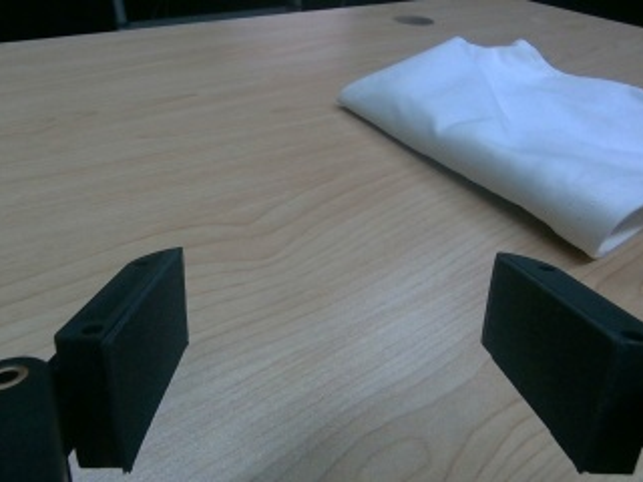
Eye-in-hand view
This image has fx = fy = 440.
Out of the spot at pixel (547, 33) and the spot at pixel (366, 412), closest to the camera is the spot at pixel (366, 412).
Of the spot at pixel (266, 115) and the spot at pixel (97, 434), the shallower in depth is the spot at pixel (97, 434).
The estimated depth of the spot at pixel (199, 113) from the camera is 292 mm.
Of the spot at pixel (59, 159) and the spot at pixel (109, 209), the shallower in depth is the spot at pixel (109, 209).
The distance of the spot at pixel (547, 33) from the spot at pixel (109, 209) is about 527 mm.
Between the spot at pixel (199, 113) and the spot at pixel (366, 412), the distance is 231 mm.
